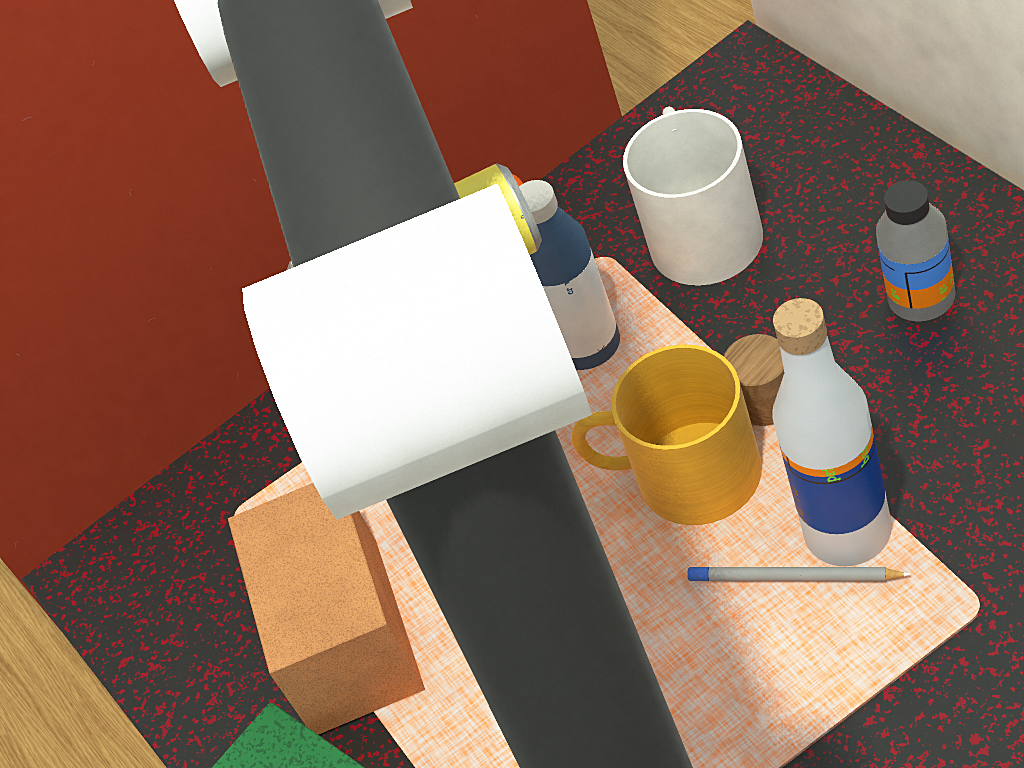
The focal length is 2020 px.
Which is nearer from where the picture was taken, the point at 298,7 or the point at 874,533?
the point at 298,7

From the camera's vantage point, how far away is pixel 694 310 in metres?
1.537

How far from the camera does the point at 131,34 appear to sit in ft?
5.557

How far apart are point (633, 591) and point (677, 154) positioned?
1.189ft

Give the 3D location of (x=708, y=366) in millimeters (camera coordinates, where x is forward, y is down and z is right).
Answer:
(1402, -12, 136)

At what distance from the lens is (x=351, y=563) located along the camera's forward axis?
1358 millimetres

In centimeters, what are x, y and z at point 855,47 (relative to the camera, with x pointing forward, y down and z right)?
(162.8, -27.1, 27.7)

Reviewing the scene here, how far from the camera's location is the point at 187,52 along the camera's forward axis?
5.706 ft

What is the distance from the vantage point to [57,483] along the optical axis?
6.285 feet

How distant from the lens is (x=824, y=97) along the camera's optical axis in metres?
1.638

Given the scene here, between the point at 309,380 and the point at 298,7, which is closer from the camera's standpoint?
the point at 309,380

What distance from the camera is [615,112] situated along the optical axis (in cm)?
211.8

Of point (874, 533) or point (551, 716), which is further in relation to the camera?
point (874, 533)

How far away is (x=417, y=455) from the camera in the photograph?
684mm

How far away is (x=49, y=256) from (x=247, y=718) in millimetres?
538

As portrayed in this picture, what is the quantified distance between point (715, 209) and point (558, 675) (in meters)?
0.763

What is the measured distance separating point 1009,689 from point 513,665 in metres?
0.603
